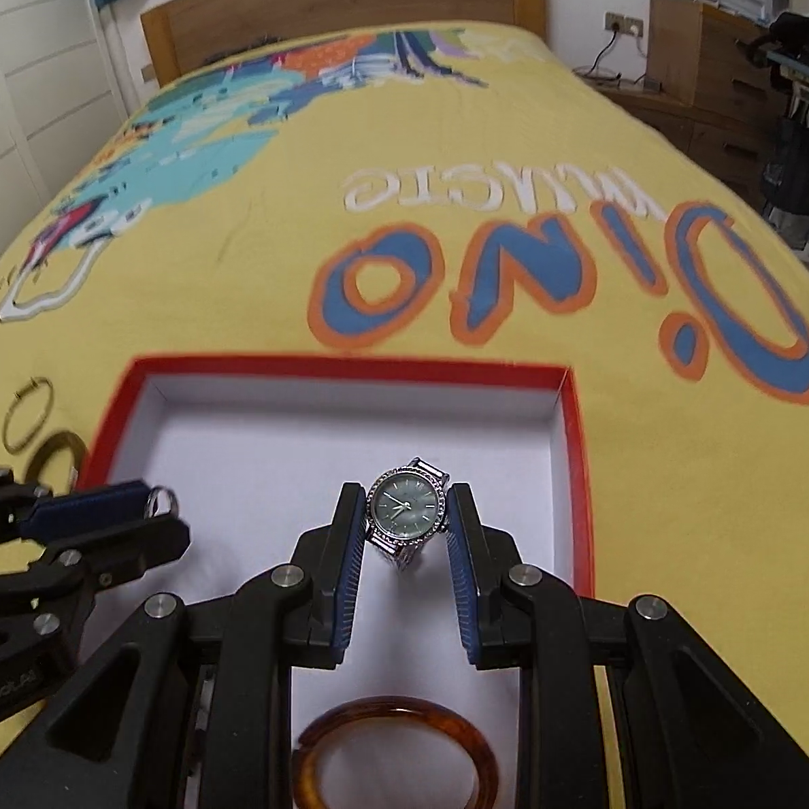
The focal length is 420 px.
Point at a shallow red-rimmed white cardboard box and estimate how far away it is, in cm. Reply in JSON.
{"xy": [258, 445], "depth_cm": 19.2}
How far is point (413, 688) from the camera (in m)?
0.125
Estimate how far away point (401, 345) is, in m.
0.220
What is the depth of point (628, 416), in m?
0.176
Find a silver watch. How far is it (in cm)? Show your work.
Pixel: (405, 500)
Edges: (378, 477), (434, 533)
Apparent size = √((434 - 378)² + (533 - 477)²) = 79 px
Physical size ≈ 2.4 cm
Depth = focal length · physical size / apparent size = 420 · 2.4 / 79 = 12.8 cm
